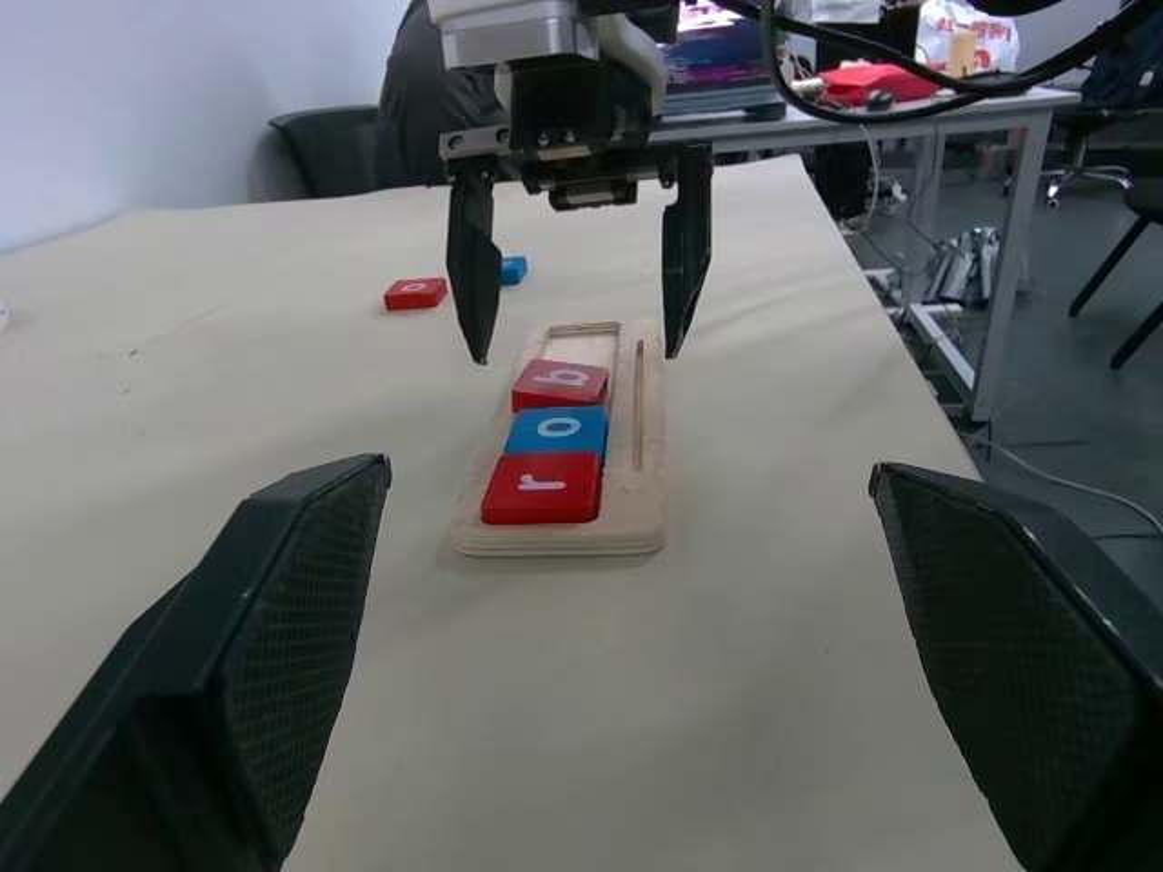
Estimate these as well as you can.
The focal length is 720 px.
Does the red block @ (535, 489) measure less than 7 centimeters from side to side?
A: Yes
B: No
A
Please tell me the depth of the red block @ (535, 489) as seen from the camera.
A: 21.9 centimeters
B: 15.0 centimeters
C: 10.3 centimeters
A
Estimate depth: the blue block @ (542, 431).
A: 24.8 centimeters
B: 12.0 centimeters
A
